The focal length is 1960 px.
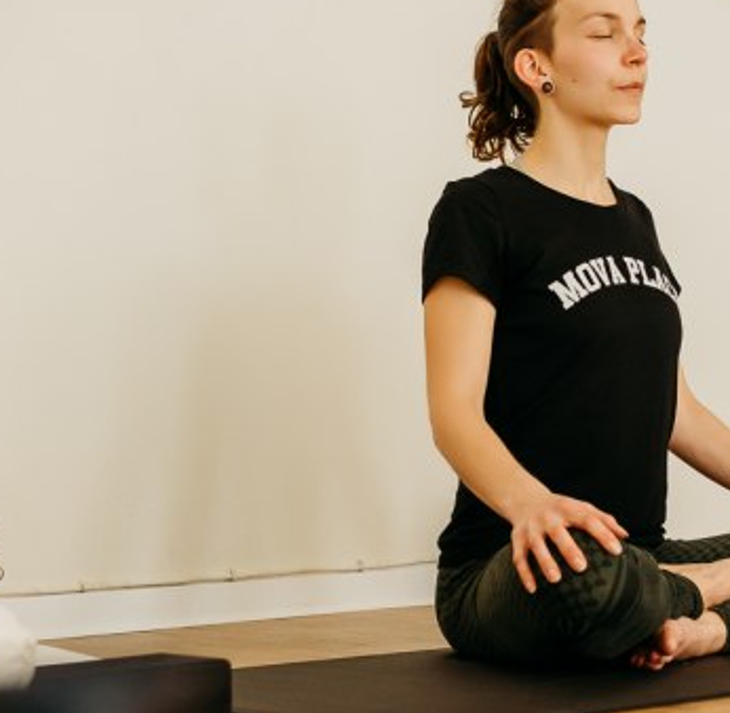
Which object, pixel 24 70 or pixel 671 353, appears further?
pixel 24 70

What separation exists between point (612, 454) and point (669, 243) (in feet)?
6.02

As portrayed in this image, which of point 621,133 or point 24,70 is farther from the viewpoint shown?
point 621,133

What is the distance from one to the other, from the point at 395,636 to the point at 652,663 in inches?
30.8

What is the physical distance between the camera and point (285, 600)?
375 centimetres

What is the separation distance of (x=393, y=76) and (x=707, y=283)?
103 centimetres

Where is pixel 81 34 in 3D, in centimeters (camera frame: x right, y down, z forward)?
(-49, -55, 347)

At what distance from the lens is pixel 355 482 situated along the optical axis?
386cm

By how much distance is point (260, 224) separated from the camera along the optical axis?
372 centimetres

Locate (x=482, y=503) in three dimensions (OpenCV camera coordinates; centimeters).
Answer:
(16, 20, 270)

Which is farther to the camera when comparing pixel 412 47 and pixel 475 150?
pixel 412 47

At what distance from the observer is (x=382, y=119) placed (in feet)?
12.9

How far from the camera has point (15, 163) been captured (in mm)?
3372

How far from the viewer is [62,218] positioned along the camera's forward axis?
3.42 meters

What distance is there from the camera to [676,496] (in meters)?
4.49

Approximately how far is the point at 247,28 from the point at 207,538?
96cm

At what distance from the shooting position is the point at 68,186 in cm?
343

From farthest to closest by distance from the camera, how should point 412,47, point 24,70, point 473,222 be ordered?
1. point 412,47
2. point 24,70
3. point 473,222

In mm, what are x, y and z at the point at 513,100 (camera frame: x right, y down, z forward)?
(220, -378, 2921)

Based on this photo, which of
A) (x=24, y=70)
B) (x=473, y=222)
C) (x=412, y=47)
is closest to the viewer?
(x=473, y=222)

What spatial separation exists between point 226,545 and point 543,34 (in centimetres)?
126

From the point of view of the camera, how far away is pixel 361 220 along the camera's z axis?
389 cm

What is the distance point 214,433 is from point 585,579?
4.60 ft
